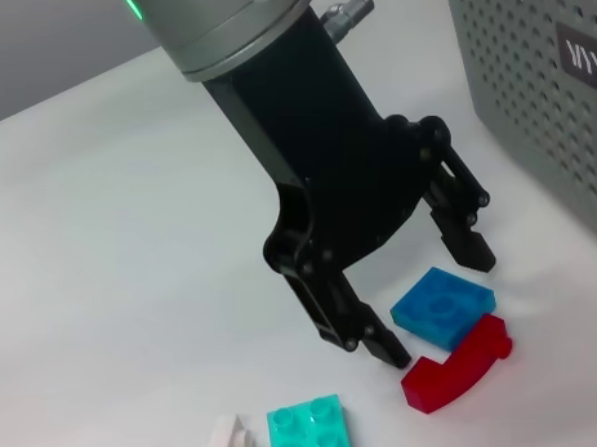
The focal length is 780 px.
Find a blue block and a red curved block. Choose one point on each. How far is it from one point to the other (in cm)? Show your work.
Blue block: at (441, 305), depth ≈ 34.5 cm
Red curved block: at (459, 363), depth ≈ 31.7 cm
Difference across the image ≈ 1.9 cm
Depth difference = 34.5 - 31.7 = 2.8 cm
Straight-line distance = √(difference across the image² + depth difference²) = √(1.9² + 2.8²) = 3.4 cm
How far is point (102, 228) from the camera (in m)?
0.512
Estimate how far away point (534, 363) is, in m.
0.321
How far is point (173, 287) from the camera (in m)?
0.439
